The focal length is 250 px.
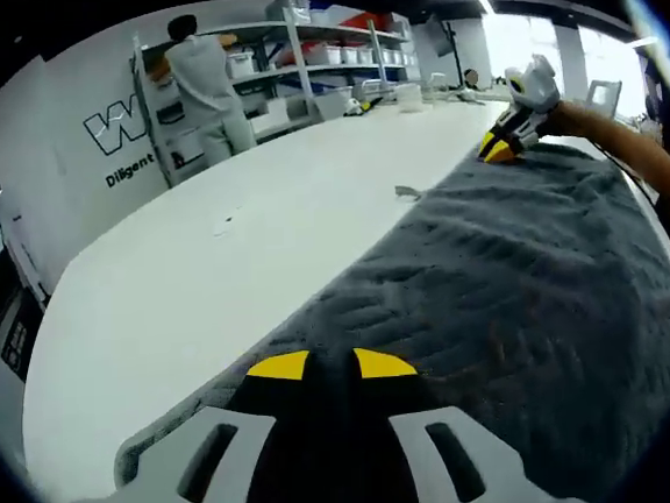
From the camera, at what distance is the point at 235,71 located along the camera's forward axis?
1.580 metres

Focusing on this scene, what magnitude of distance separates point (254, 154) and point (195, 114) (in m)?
1.035

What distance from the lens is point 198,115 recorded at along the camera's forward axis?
1292 mm

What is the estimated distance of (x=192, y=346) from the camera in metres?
0.149

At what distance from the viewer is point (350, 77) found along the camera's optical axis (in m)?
3.270

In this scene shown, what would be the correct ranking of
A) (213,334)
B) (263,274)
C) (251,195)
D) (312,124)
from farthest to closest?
(312,124) → (251,195) → (263,274) → (213,334)

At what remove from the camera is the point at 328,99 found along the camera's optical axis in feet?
7.114

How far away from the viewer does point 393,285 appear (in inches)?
6.16

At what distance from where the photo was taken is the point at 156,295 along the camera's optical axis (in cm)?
21.0

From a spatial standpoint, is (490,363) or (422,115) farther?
(422,115)

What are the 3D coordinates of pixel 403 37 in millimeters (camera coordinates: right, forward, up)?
(1255, 3051, 3796)

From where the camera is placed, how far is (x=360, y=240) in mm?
214

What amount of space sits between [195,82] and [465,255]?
1.773 meters

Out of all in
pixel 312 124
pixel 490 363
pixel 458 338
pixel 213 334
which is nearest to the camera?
pixel 490 363

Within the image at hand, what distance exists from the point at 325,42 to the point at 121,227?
3.754 m

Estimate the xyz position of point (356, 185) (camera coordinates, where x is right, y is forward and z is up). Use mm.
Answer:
(29, 317, 86)

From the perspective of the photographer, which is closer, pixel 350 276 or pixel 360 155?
pixel 350 276

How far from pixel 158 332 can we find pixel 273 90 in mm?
3075

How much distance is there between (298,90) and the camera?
8.734ft

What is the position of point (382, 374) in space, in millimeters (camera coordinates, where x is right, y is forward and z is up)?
(19, 88, -48)

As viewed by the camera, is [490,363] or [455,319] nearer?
[490,363]

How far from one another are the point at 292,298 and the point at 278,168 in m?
0.392

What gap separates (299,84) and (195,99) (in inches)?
74.46
